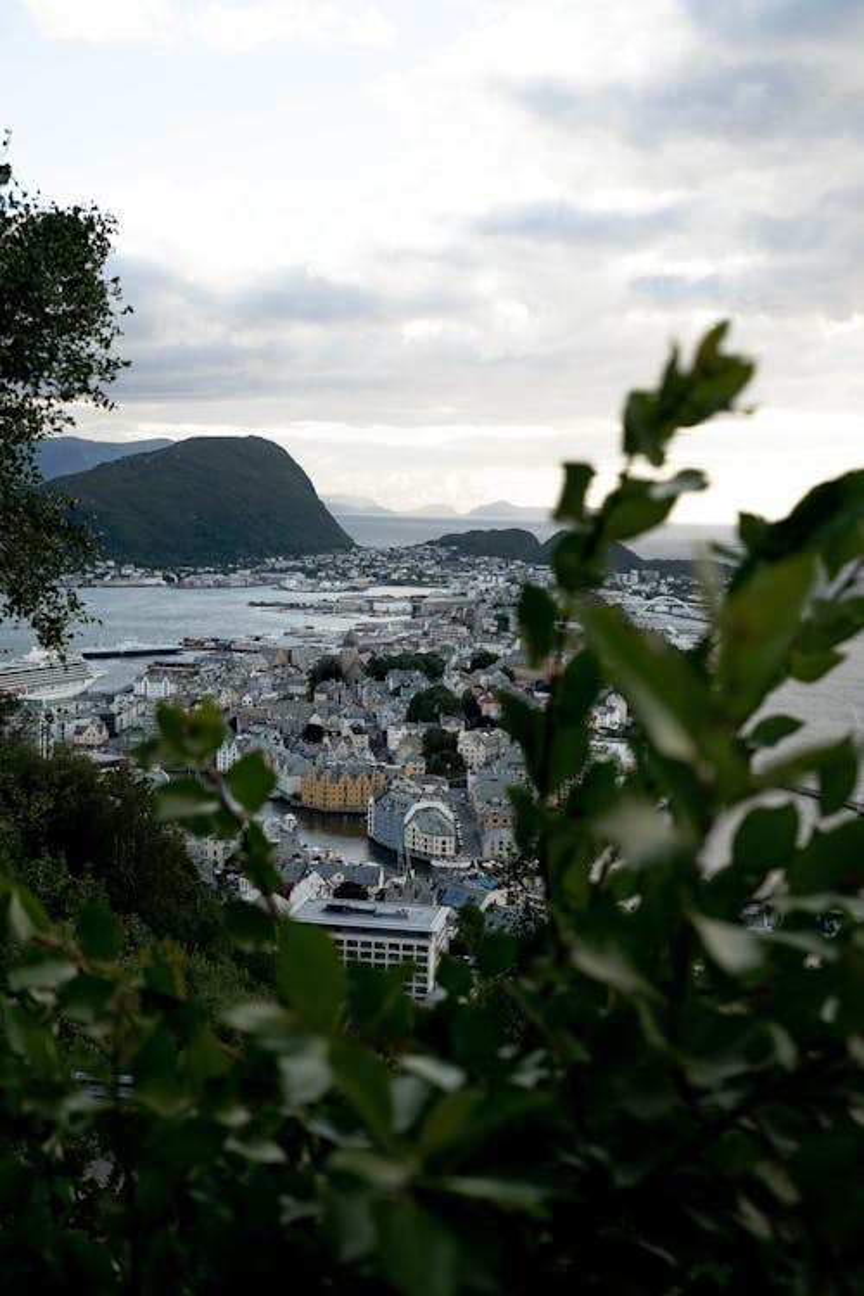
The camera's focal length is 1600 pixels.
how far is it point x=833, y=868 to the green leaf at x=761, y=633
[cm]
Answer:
Around 8.6 centimeters, point to point.
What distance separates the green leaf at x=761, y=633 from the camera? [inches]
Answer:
The green leaf at x=761, y=633 sits about 21.9 inches away.
